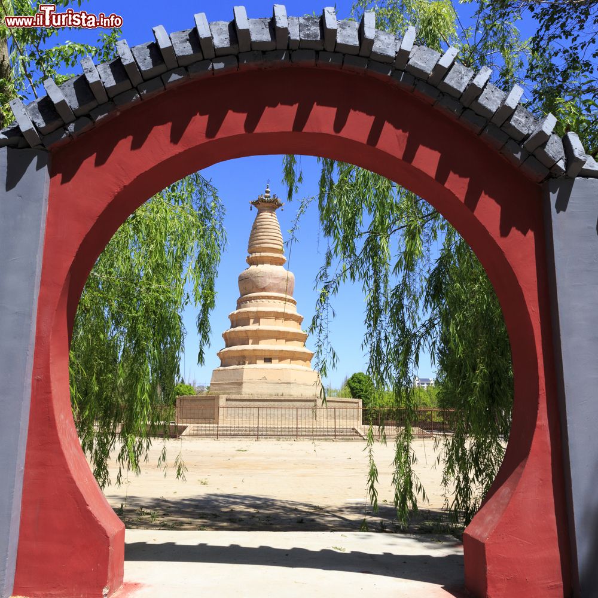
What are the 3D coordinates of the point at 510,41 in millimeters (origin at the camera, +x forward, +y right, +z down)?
(8273, 2889, -3509)

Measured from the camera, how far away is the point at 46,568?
13.3 ft

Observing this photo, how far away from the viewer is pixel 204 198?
9.18m

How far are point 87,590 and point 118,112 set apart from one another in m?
3.34

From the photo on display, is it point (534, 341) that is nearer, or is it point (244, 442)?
point (534, 341)

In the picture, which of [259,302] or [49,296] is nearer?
[49,296]

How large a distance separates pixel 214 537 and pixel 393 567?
1880mm

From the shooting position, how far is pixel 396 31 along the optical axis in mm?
8734

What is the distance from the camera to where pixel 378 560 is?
17.0ft

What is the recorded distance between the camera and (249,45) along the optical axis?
4.45 m

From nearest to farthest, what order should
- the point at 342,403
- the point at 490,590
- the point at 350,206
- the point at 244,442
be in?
the point at 490,590 < the point at 350,206 < the point at 244,442 < the point at 342,403

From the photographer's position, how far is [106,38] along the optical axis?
8367 mm

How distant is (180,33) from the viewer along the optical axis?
4.39 metres

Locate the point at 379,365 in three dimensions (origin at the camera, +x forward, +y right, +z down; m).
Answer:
(7.01, 0.93, 0.76)

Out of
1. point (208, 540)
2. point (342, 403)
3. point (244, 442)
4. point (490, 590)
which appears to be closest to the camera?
point (490, 590)

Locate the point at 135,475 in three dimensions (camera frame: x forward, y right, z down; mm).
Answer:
(13914, -3749, 4051)

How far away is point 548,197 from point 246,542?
4.05 m

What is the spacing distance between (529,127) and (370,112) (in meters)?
1.19

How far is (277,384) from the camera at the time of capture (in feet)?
89.1

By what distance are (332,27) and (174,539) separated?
15.3ft

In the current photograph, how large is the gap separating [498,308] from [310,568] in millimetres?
3405

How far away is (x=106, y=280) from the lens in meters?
7.55

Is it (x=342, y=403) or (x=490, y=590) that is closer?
(x=490, y=590)
